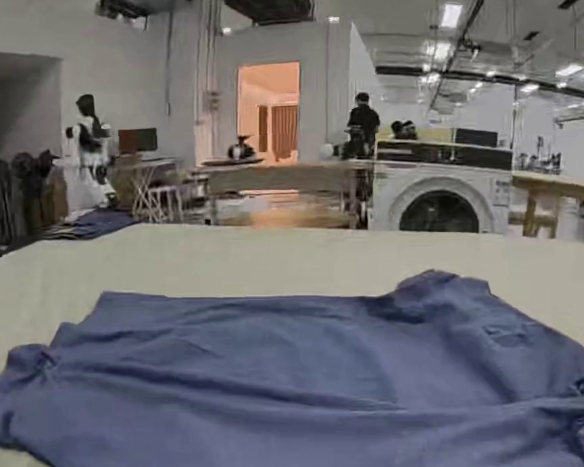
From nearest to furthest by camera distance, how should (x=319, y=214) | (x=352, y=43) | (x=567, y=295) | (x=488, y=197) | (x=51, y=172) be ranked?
(x=567, y=295) < (x=488, y=197) < (x=319, y=214) < (x=51, y=172) < (x=352, y=43)

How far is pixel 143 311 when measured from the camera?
50.2cm

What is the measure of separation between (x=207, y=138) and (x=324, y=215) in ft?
16.174

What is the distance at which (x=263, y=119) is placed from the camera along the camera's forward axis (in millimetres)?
6731

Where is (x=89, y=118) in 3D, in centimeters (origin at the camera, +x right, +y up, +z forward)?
(-209.6, 123.1, 360.2)

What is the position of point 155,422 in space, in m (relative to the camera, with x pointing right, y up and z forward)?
(-0.120, -0.149, 0.283)

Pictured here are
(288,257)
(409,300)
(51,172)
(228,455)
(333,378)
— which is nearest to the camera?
(228,455)

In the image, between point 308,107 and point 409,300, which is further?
point 308,107

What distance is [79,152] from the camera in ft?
11.701

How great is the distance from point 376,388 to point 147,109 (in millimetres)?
6527

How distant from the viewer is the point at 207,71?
6.285 metres

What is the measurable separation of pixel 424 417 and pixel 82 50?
19.752 ft

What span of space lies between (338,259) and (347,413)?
50.5cm

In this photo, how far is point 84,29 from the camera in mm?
4596

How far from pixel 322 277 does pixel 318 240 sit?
287 mm

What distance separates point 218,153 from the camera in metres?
6.804

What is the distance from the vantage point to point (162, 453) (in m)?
0.250

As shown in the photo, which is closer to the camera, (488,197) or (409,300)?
(409,300)

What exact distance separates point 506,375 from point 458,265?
1.457ft

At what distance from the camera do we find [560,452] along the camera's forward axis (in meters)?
0.192

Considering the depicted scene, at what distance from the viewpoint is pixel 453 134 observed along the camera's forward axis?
293.28 inches

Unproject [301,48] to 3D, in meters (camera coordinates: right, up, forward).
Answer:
(0.034, 3.149, 6.191)

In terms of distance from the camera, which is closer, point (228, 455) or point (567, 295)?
point (228, 455)
